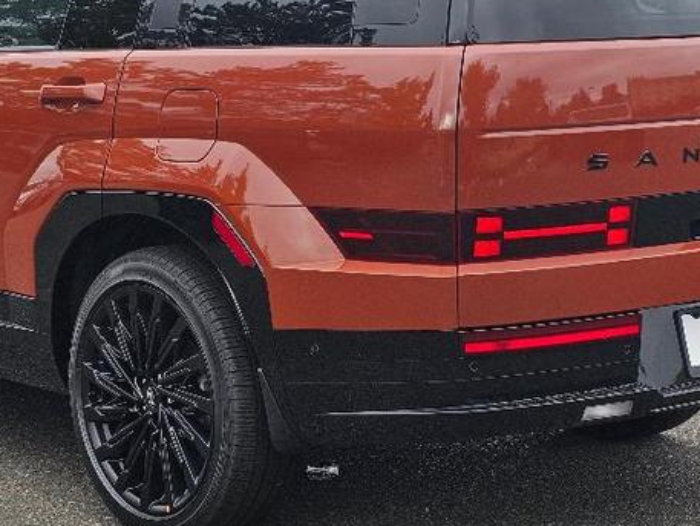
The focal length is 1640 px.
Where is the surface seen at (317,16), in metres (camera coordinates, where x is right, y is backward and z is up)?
(-0.08, -4.07, 0.61)

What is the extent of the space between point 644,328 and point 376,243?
699 mm

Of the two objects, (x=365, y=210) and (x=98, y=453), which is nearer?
(x=365, y=210)

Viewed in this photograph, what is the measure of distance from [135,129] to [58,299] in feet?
2.21

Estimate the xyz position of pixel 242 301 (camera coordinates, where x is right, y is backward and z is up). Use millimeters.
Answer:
(-269, -4112, -96)

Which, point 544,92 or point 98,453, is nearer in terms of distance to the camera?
point 544,92

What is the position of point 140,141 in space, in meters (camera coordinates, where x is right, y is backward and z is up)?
(-0.56, -4.32, 0.32)

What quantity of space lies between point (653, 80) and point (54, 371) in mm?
1953

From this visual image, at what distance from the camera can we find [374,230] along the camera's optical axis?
390 cm

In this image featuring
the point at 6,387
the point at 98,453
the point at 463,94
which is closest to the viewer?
the point at 463,94

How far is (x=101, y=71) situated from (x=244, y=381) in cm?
98

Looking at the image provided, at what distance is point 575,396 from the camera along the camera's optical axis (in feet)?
13.1

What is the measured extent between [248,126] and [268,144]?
83 millimetres

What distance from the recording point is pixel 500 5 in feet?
12.7

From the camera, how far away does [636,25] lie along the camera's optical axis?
405 centimetres

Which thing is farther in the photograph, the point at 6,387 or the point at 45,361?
the point at 6,387

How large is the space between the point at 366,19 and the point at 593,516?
1.60 meters

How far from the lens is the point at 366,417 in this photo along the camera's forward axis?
4.00 m

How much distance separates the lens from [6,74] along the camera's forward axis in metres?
4.77

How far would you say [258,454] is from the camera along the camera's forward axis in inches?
165

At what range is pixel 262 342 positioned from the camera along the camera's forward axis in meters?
4.08

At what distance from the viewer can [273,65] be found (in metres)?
4.07

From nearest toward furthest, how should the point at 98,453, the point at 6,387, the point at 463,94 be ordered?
the point at 463,94 → the point at 98,453 → the point at 6,387
